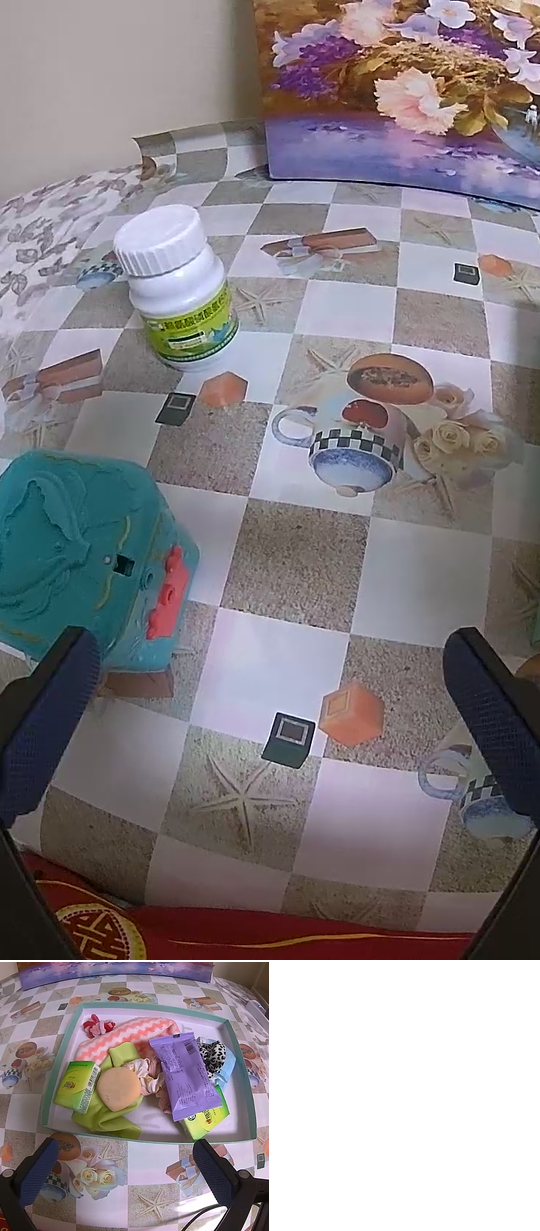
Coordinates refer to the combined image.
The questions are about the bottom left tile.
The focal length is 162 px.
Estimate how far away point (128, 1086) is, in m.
0.181
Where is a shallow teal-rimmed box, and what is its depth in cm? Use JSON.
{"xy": [243, 1075], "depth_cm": 21.0}
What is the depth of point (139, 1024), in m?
0.229
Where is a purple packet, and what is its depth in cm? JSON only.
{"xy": [189, 1075], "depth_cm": 17.1}
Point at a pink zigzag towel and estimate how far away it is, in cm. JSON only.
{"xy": [147, 1030], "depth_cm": 22.5}
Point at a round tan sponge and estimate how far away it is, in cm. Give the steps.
Position in the image: (119, 1088)
Opposite edges: (100, 1098), (137, 1077)
Span in the image = √((137 - 100)² + (1098 - 1077)²) = 43 px
Actual span ≈ 4.9 cm
Distance from the camera = focal length × actual span / span in the image = 162 × 4.9 / 43 = 18.5 cm
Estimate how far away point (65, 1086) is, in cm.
19.8
